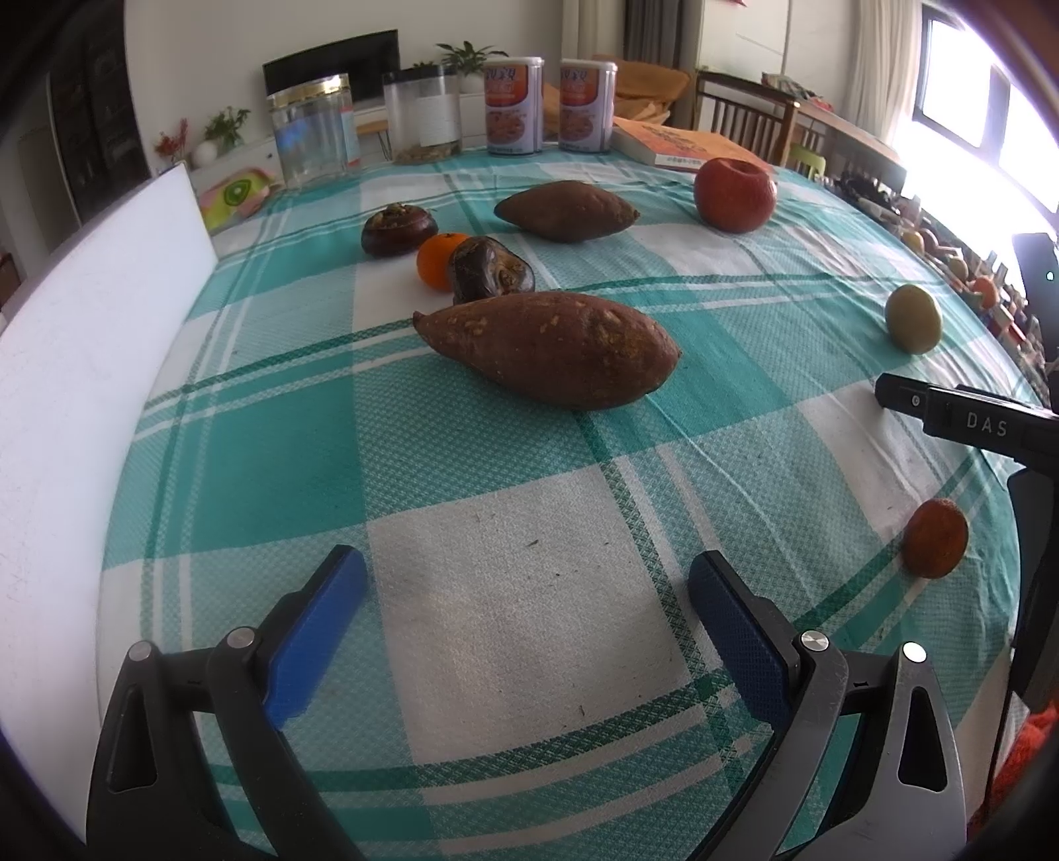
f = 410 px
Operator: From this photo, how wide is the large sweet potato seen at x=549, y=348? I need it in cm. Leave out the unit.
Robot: 3.7
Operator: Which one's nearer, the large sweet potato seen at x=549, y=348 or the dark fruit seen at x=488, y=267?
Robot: large sweet potato
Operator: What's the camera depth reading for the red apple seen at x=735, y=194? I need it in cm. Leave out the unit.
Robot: 23.1
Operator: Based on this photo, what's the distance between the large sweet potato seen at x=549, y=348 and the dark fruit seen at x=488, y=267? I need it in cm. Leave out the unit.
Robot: 5.8
